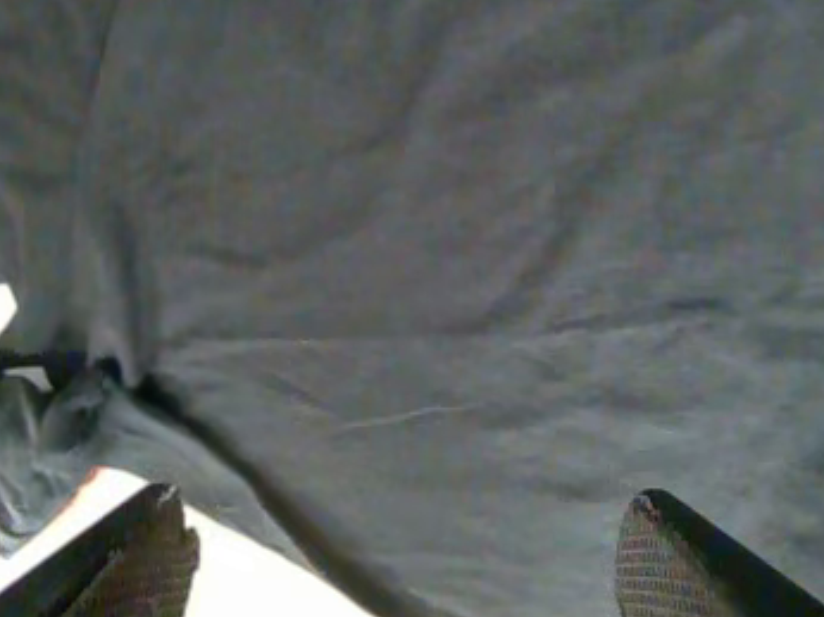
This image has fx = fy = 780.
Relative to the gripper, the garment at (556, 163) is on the right.
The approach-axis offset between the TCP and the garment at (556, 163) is 15.4 centimeters.
